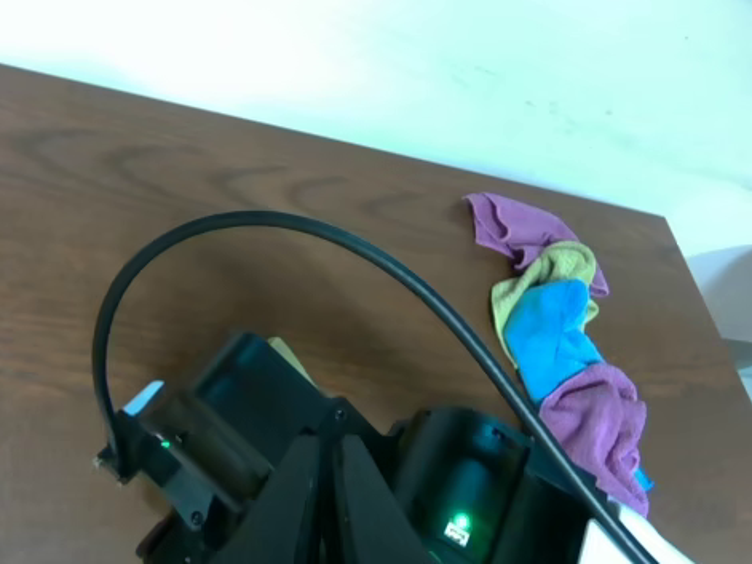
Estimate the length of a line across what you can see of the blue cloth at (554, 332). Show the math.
Actual span ≈ 12.0 cm
Endpoints: (535, 288), (573, 376)
Apparent span = sqrt((573 - 535)^2 + (376 - 288)^2) = 96 px
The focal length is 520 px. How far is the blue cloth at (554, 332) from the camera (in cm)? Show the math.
Distance from the camera = focal length * actual span / apparent span = 520 * 12.0 / 96 = 65.0 cm
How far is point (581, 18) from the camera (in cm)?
61.0
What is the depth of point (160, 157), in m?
0.579
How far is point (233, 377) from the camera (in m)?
0.207
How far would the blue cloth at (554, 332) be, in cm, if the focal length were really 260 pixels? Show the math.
Distance from the camera = focal length * actual span / apparent span = 260 * 12.0 / 96 = 32.5 cm
